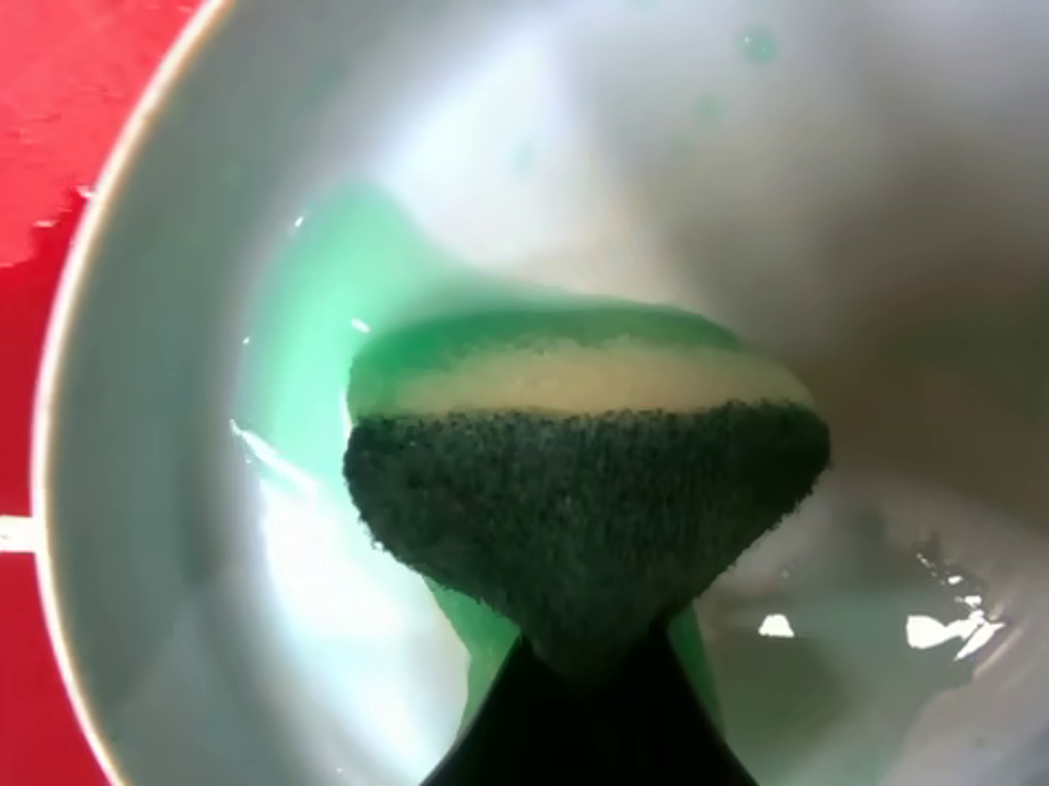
> What's the green sponge's width?
Approximately 4.9 centimetres.
> Give me the depth of the green sponge.
Approximately 7.8 centimetres.
